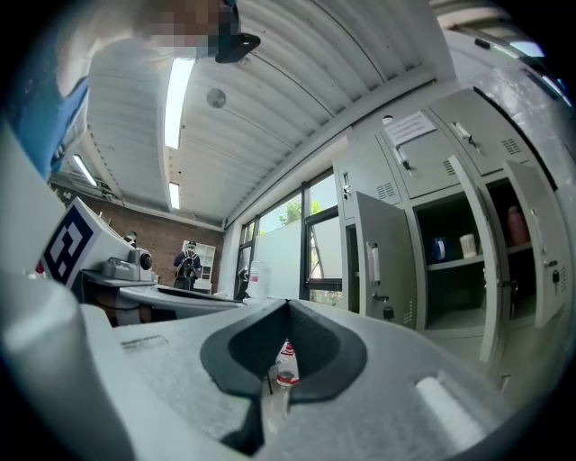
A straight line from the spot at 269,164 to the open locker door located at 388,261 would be 2.38 metres long.
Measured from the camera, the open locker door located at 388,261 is 0.32 metres away.
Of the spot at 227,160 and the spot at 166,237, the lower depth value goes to the spot at 227,160.
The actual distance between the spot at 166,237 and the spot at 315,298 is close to 4.79 metres.
